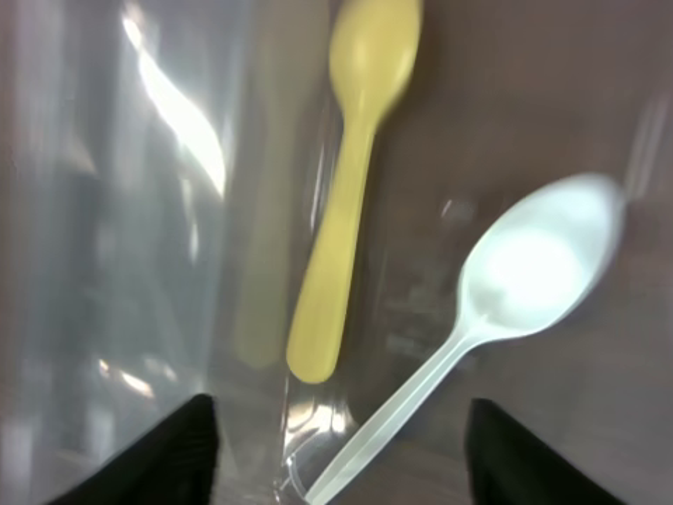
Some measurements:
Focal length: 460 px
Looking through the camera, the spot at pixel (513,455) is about 2.7 inches away.
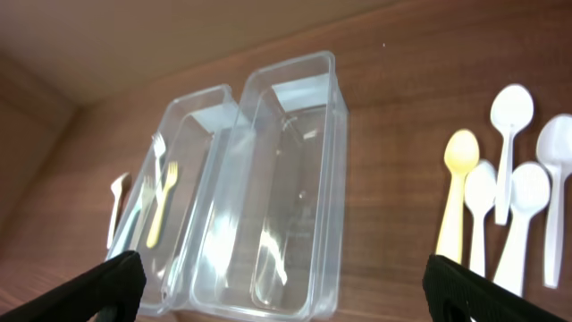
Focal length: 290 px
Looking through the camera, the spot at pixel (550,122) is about 11.4 inches away.
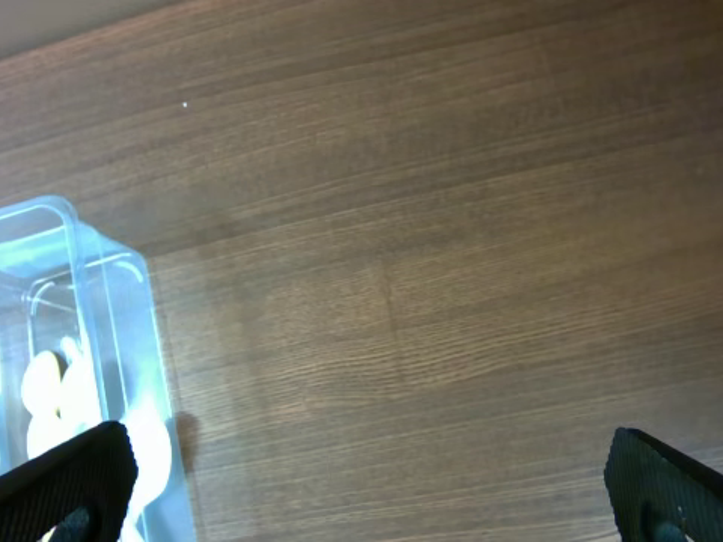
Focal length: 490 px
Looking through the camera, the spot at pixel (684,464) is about 2.9 inches away.
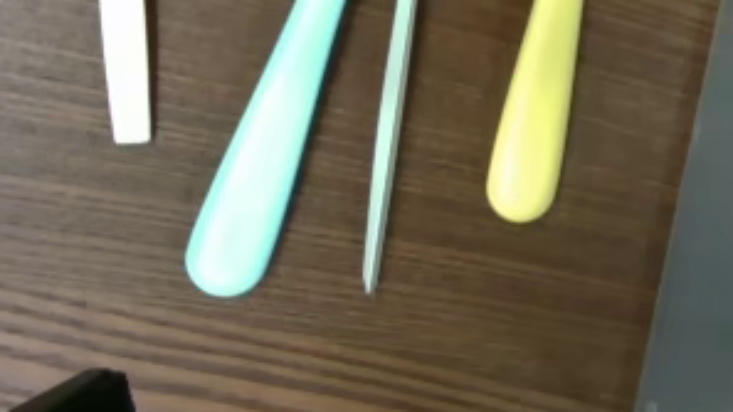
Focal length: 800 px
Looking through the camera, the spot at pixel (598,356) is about 10.0 inches away.
